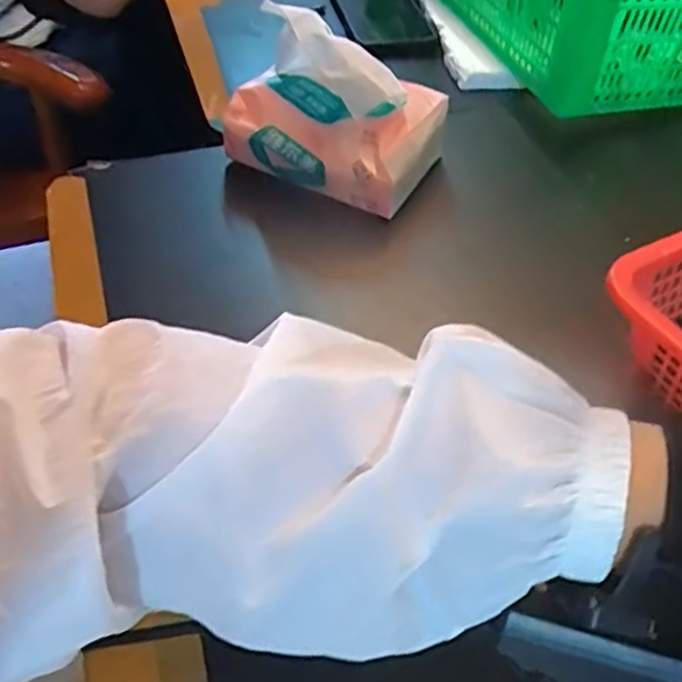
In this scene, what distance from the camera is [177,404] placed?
0.223 m

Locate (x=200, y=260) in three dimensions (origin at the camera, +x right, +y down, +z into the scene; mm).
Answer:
(-94, -55, 492)

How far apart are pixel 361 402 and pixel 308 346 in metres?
0.032

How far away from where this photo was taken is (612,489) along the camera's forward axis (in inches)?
8.80

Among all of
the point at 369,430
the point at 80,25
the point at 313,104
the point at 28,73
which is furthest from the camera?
the point at 80,25

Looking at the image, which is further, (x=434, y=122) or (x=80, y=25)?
(x=80, y=25)

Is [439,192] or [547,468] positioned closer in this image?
[547,468]

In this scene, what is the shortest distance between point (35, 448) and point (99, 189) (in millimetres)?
335

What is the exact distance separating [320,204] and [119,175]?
0.146m

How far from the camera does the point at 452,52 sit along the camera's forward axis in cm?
61.8

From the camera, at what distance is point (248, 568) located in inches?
8.84

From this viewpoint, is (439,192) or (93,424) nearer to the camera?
(93,424)

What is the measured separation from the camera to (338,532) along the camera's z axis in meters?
0.222

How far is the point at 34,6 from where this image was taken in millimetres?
853

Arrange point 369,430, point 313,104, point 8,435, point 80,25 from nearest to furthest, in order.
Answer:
point 8,435, point 369,430, point 313,104, point 80,25

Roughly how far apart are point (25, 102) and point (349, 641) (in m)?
0.824

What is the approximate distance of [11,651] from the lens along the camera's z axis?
0.218 meters

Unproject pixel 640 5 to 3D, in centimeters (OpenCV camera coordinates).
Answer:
(22.3, -25.0, 50.2)

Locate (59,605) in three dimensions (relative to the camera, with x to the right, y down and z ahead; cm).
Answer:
(-7.9, 7.4, 21.5)

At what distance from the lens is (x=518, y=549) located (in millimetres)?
228

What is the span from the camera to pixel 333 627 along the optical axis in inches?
9.00

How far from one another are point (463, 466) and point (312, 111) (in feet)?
1.071

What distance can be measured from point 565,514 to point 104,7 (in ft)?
2.374
